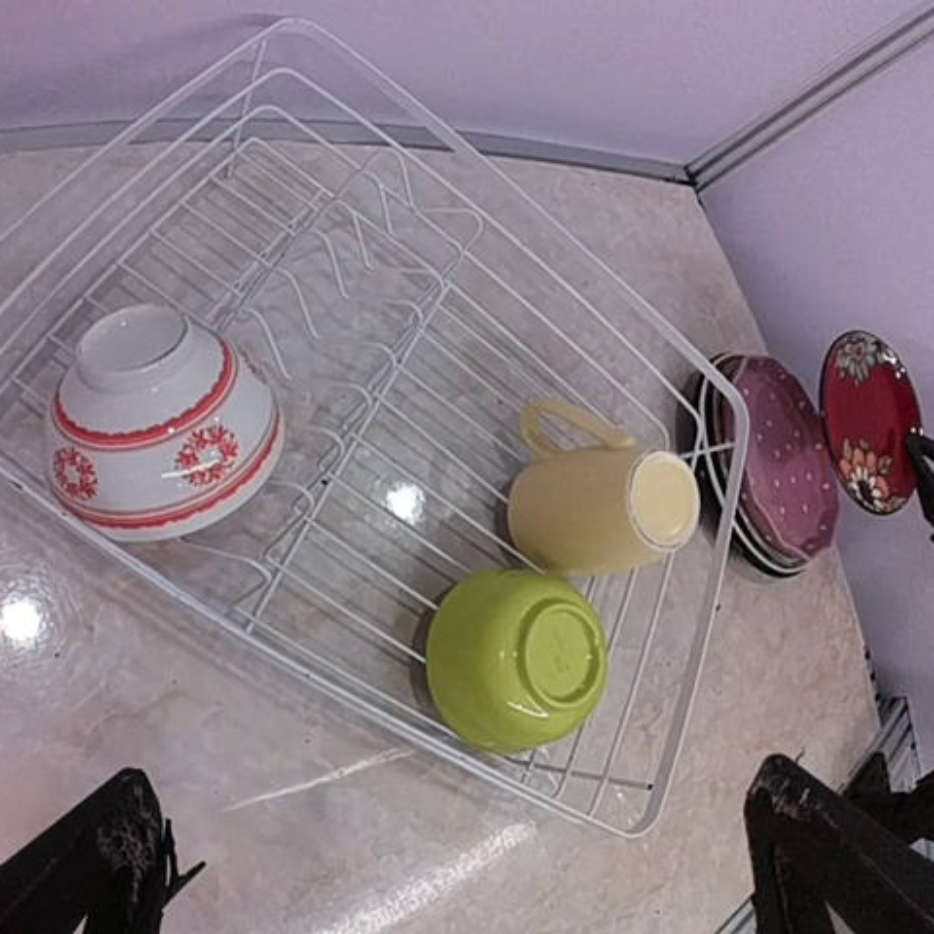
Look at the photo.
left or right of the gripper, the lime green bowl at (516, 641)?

Right.

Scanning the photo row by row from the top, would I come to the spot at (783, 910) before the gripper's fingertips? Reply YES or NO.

NO.

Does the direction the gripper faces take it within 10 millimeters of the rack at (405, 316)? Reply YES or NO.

NO.

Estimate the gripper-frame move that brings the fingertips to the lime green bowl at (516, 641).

38 millimeters right, 147 millimeters down, 211 millimeters forward.

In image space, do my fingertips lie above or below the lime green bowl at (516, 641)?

Below.

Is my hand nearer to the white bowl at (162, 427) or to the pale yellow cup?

The white bowl.

